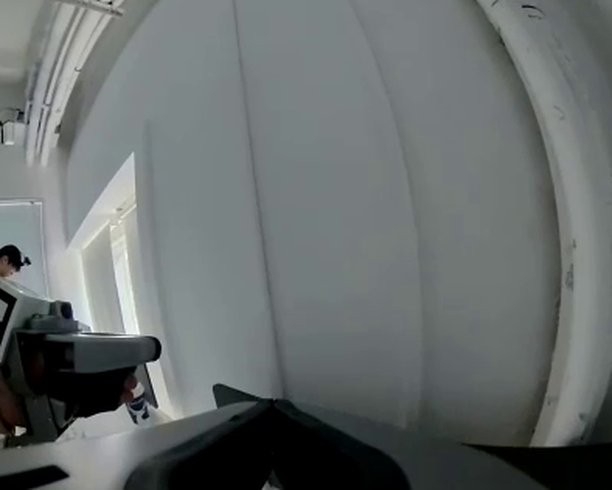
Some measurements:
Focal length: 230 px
Query: Give me the direct distance from the spot at (159, 92) to the spot at (485, 279). Measure in centimetres. Number only.
Result: 110.3
Query: The spot at (407, 263) to the spot at (406, 112), how far (centimetres)? Number only.
Result: 24.7
Query: Depth to the spot at (485, 279), please. Measure in centimetres. Number only.
Result: 30.9
